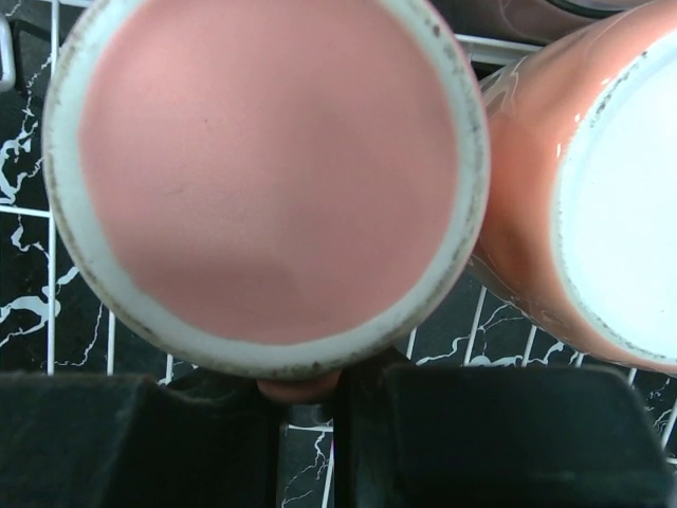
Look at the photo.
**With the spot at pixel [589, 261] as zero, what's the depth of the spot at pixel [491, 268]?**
1.1 inches farther.

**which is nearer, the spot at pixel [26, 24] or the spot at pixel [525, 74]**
It's the spot at pixel [525, 74].

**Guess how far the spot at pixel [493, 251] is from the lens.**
Looks like 4.1 inches.

